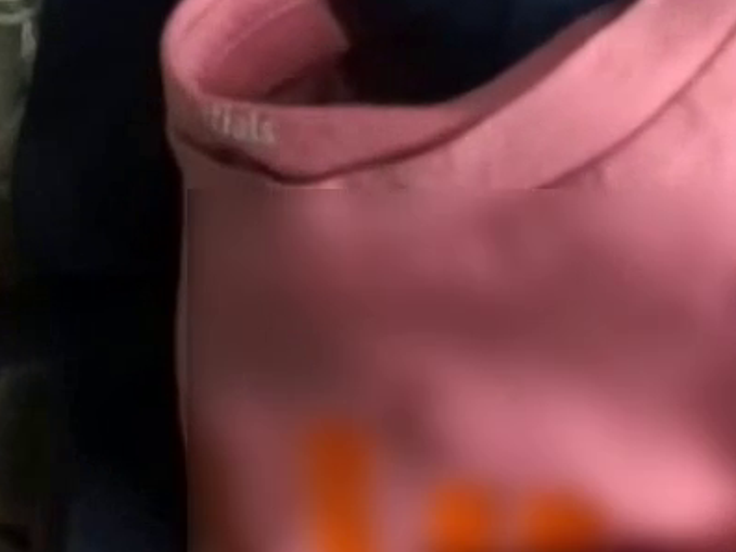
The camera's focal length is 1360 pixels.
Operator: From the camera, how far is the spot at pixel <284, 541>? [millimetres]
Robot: Approximately 237mm
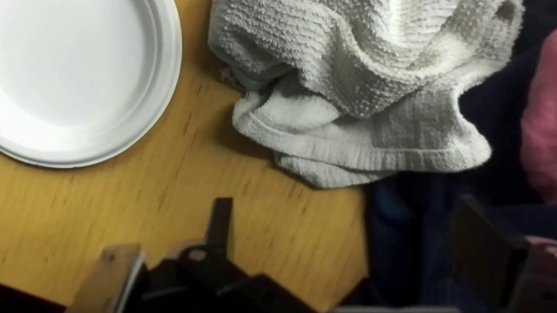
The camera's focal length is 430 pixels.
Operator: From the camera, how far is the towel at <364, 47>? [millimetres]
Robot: Approximately 251mm
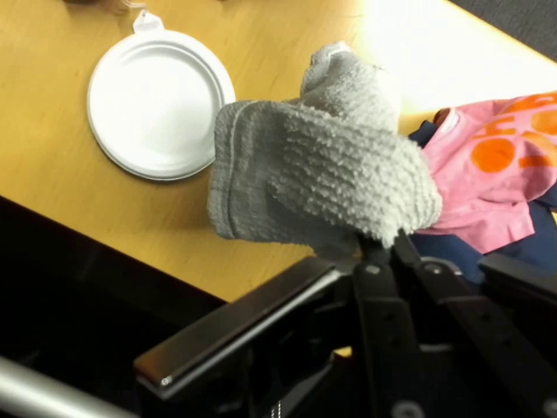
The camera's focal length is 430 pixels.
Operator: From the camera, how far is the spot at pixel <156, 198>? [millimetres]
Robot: Approximately 555mm
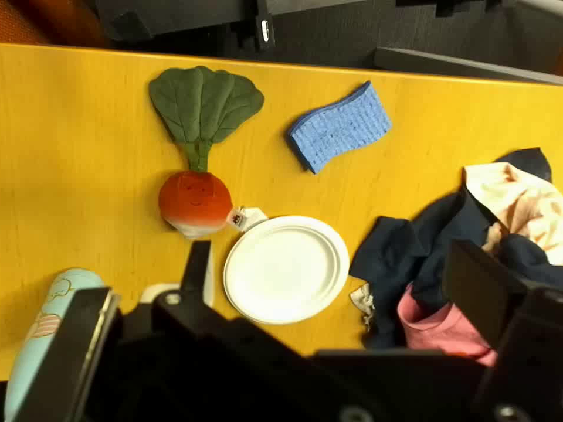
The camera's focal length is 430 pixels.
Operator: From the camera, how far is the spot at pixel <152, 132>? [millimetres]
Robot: Approximately 489mm
